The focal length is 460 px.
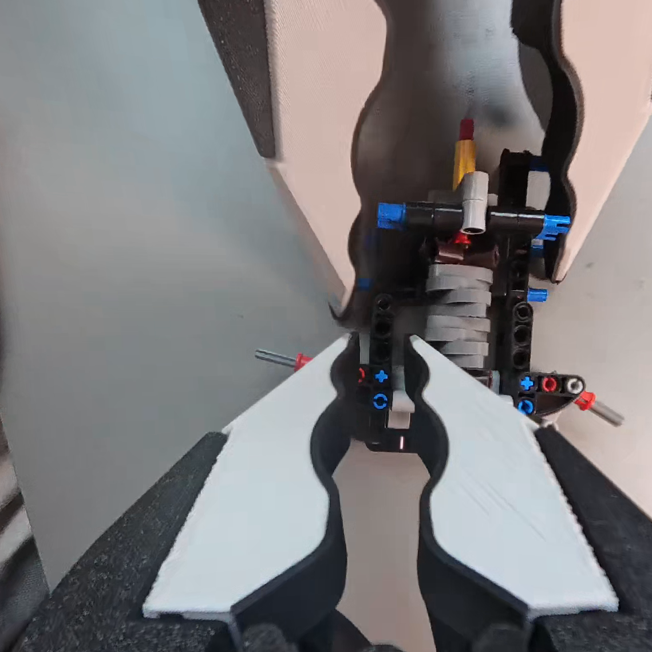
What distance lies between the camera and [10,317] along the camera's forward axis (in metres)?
0.185

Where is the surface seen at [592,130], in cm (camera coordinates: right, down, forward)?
(7.0, -4.9, 11.8)

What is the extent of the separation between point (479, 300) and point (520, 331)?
0.025m

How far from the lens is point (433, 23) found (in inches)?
6.97

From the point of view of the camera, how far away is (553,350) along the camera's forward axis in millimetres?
168

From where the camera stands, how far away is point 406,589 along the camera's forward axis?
0.552 feet

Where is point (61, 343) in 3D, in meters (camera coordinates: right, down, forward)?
(-0.094, 0.009, 0.184)

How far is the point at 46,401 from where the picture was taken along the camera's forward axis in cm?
18.3

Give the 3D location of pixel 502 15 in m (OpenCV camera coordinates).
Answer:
(0.065, -0.109, 0.175)

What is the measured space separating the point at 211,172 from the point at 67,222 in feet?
0.179

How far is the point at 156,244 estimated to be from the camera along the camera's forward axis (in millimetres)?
182

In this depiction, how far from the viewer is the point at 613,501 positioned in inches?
2.74

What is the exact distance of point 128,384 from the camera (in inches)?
7.13

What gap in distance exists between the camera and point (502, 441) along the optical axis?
3.39 inches
